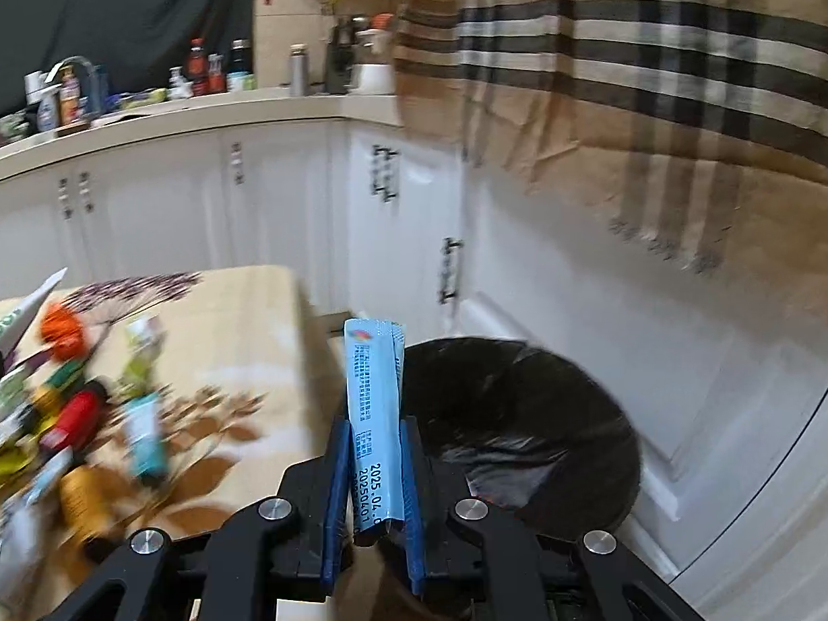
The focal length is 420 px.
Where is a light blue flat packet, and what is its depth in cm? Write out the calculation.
Pixel: (374, 392)
Opposite edges: (350, 426), (400, 426)
Span in the image = 400 - 350 = 50 px
True span ≈ 1.4 cm
Distance from the camera = focal length × true span / span in the image = 420 × 1.4 / 50 = 11.8 cm
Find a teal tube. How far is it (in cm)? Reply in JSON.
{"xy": [145, 426], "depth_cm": 20.7}
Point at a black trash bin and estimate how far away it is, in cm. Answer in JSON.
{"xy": [543, 392], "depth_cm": 41.9}
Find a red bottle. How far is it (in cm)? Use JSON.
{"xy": [78, 419], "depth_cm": 20.1}
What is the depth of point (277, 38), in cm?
128.3
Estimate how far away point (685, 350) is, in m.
0.300
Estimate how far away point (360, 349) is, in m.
0.144
